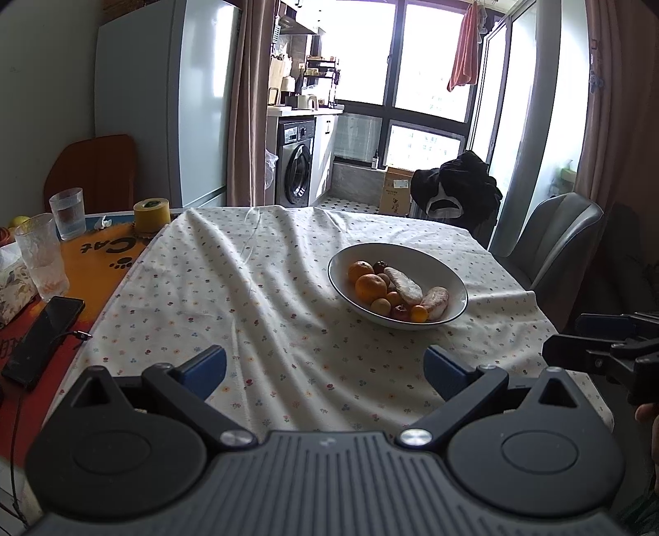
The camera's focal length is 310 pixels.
Query: Would swinging the camera right bring the yellow tape roll closer to the middle of the image?
Result: no
Query: If the frame were rotated by one half-turn, where would the yellow tape roll sit relative to the orange at <369, 287>, right or left?
Result: right
Query: If this photo were mirrored side-to-side, on which side of centre would the black garment at <463, 177> be: left or right?
Result: left
Query: Which direction of camera yaw, right or left, would take the black garment at <463, 177> farther from the middle of the image?
Result: left
